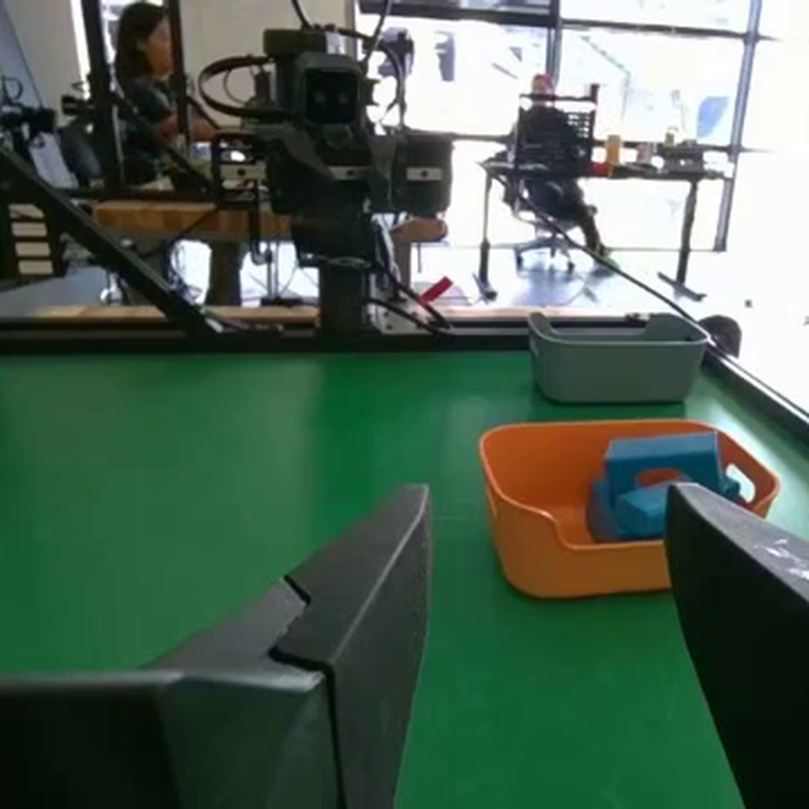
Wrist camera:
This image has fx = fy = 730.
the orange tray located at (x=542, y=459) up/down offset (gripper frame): Down: 13.2 cm.
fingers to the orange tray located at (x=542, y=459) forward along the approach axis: 30.4 cm.
